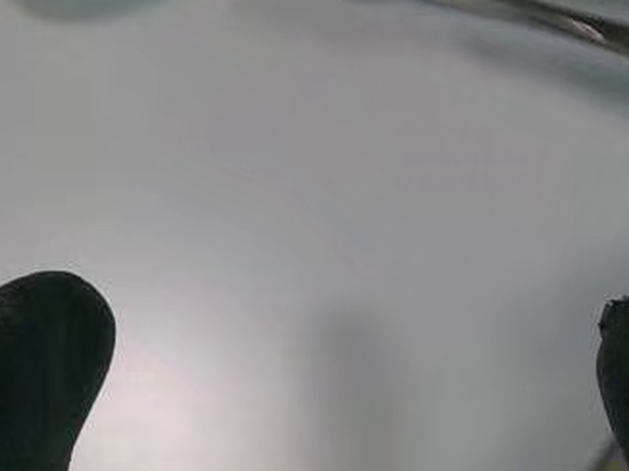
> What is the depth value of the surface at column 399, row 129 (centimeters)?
Roughly 28.4 cm.
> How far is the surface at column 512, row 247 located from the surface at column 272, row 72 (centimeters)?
Roughly 12.2 cm.
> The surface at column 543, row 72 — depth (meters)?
Roughly 0.297 m.
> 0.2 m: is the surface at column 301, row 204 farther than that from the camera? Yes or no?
Yes.
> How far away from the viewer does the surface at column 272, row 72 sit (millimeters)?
Roughly 311 mm.
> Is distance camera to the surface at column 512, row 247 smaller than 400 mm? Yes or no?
Yes.
